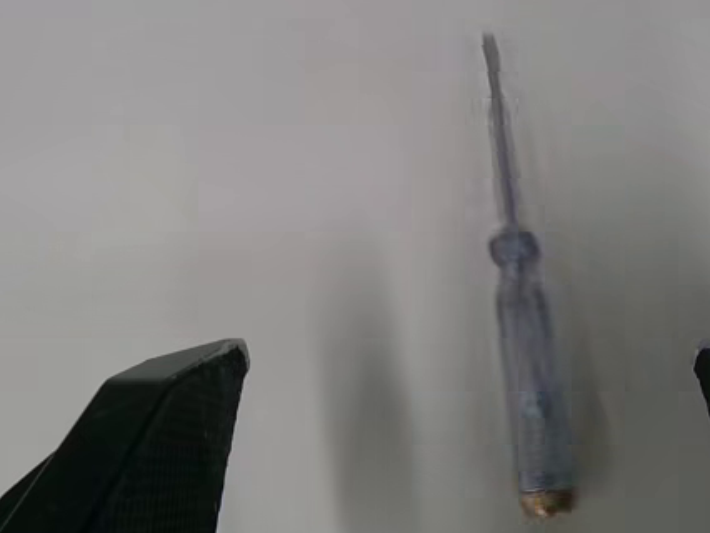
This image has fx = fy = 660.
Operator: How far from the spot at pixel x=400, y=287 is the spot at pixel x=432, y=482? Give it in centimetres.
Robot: 4.8 centimeters
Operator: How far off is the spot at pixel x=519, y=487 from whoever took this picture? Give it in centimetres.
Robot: 14.4 centimeters
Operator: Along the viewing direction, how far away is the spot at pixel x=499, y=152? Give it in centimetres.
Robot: 17.4 centimeters
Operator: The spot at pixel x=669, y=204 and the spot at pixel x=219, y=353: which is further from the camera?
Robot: The spot at pixel x=669, y=204
